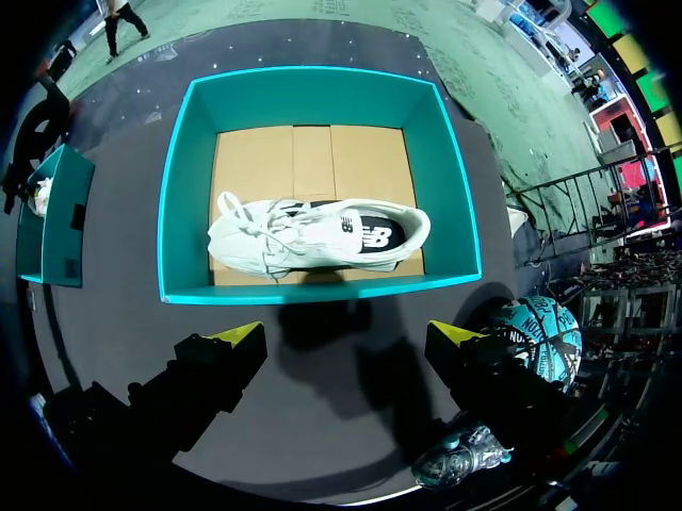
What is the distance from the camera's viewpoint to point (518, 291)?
1.355 m

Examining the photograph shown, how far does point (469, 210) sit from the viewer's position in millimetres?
250

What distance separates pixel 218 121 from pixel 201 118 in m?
0.052

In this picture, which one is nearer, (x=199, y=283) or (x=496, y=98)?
(x=199, y=283)

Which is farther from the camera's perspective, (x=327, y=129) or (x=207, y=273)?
(x=327, y=129)

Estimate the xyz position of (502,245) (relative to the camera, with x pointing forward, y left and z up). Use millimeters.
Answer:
(427, -357, 0)

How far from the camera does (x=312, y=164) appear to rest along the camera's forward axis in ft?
1.174

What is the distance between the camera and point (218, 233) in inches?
9.96

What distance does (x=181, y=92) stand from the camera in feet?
2.199

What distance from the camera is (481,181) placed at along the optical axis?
1.429 feet

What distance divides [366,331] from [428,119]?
35.7cm

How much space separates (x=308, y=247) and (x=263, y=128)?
0.263 m

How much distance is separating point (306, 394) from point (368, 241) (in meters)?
0.272

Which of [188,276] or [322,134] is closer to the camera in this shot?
[188,276]

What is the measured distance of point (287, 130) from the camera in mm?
356

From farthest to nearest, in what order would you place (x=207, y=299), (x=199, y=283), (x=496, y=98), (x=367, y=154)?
(x=496, y=98) > (x=367, y=154) > (x=199, y=283) > (x=207, y=299)

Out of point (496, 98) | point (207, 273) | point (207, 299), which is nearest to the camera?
point (207, 299)

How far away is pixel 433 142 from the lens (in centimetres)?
30.7

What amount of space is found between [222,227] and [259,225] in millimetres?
59

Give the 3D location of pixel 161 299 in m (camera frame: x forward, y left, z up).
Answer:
(0.170, 0.190, -0.056)

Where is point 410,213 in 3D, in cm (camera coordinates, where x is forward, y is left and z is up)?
(25.4, -7.5, 3.7)

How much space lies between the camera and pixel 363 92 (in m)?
0.292

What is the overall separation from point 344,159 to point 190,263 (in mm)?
292
